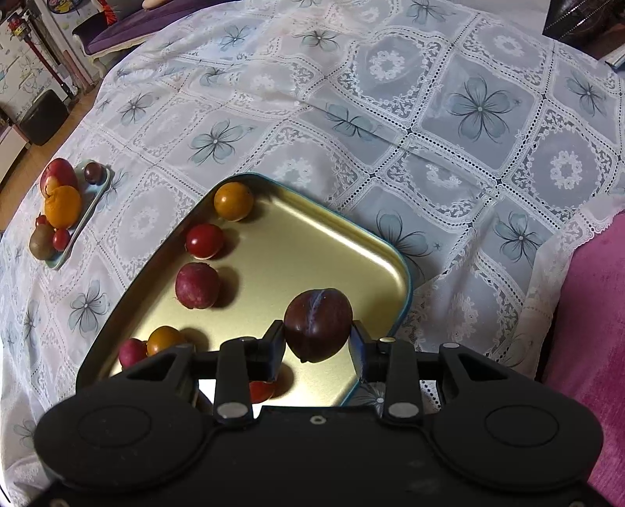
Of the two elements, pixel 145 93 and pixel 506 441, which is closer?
pixel 506 441

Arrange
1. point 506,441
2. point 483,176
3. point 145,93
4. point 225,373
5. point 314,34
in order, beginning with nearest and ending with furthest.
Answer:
point 506,441 < point 225,373 < point 483,176 < point 314,34 < point 145,93

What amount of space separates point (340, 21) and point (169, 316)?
0.487 meters

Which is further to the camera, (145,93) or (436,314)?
(145,93)

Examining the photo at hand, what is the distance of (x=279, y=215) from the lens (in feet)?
0.885

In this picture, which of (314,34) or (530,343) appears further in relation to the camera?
(314,34)

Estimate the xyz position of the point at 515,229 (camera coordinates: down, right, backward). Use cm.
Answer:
(-3.1, 22.3, -27.9)

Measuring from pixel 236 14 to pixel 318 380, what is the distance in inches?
25.37

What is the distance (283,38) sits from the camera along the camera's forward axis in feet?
1.139

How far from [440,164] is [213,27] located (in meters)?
0.529

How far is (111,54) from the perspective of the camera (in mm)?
1447

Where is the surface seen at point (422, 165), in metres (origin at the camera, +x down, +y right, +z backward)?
(-0.108, 0.121, -0.319)

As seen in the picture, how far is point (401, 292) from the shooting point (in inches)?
8.55

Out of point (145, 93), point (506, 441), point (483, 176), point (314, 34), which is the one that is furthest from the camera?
point (145, 93)

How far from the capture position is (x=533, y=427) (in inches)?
1.65

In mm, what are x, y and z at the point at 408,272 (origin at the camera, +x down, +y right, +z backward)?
(10, 61, -195)

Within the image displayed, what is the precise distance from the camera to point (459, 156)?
0.298 m

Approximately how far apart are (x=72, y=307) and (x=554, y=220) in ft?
2.029

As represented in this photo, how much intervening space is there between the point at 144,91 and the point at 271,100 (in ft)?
0.863

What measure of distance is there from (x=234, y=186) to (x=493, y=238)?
0.887ft

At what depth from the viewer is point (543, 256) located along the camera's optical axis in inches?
9.56

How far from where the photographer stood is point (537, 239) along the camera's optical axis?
27.0 cm

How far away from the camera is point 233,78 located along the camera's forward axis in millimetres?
343
